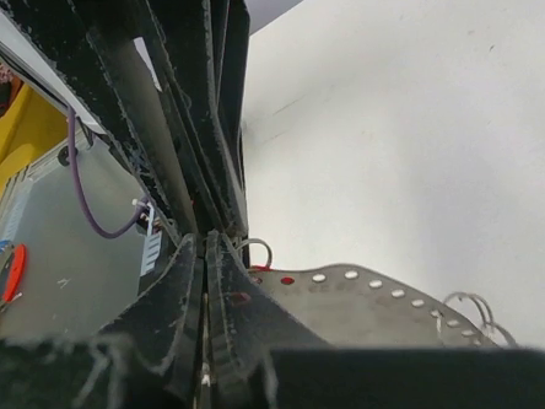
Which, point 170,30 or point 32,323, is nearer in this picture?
point 170,30

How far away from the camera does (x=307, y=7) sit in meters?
0.730

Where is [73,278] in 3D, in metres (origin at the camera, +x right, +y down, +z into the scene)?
(-0.267, 0.099, 0.687)

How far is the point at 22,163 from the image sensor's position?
2.464m

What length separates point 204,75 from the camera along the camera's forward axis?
0.133m

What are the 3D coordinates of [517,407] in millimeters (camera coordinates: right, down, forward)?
(14, 12, 33)

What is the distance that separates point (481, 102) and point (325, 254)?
0.183 meters

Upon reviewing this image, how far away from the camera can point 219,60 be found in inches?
6.06

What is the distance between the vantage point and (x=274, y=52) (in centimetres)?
71.5

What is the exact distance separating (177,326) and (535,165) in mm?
383

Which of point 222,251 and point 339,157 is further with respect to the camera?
point 339,157

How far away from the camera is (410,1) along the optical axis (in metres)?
0.600

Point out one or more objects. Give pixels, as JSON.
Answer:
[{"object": "grey perforated metal band", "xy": [360, 301]}]

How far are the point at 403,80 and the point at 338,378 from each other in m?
0.534

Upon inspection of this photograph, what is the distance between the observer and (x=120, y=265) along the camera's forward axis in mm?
638

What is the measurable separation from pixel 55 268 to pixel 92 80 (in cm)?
66.6

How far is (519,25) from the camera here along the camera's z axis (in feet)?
1.601

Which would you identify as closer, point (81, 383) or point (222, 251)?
point (81, 383)
